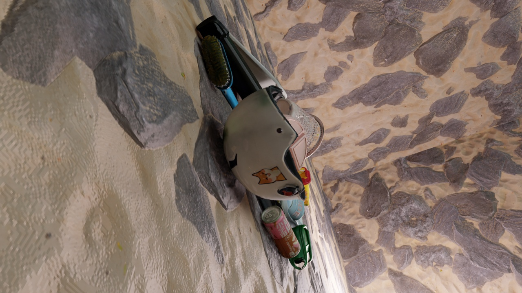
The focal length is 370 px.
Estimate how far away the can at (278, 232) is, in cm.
96.1
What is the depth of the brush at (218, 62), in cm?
94.9
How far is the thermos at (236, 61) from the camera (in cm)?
102.1
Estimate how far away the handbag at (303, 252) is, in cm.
112.0
